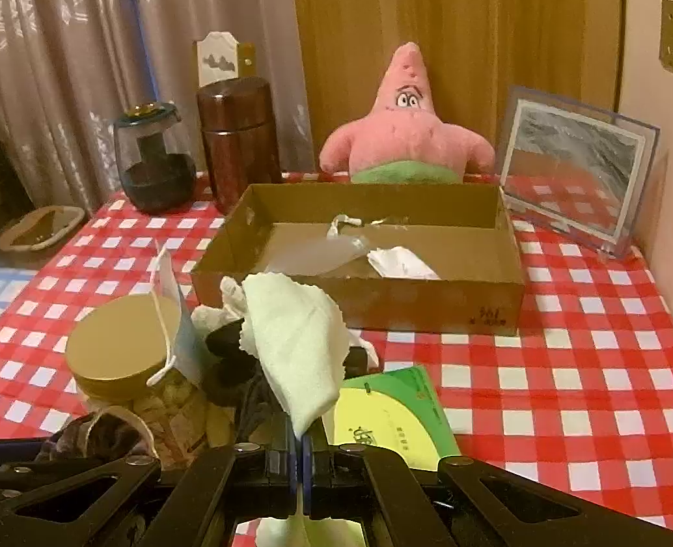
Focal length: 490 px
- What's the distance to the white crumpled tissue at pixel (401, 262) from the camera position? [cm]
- 53.9 centimetres
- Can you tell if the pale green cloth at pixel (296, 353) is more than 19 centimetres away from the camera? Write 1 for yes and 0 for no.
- 0
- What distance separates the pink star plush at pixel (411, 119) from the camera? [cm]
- 62.0 centimetres
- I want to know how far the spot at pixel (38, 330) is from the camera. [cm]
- 52.7 centimetres
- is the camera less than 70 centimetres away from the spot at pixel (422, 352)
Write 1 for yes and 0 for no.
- 1
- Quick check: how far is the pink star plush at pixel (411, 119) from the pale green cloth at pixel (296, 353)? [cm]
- 54.1 centimetres
